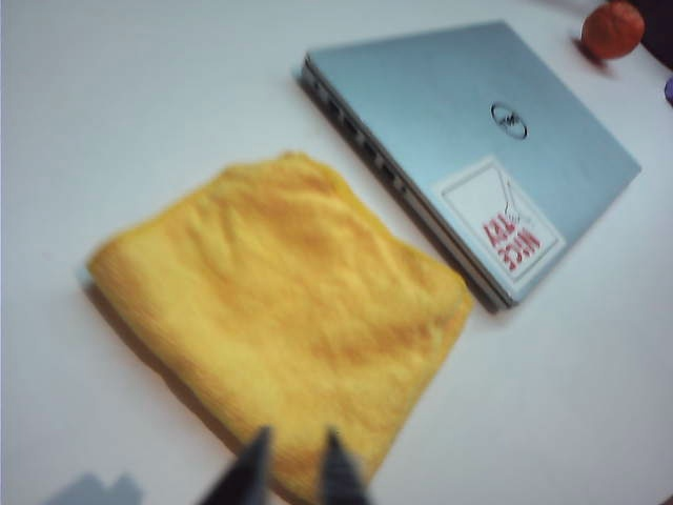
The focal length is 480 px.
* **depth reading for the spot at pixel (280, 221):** 242 millimeters
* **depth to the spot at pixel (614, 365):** 351 millimeters
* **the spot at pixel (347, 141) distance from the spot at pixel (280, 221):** 120 millimeters
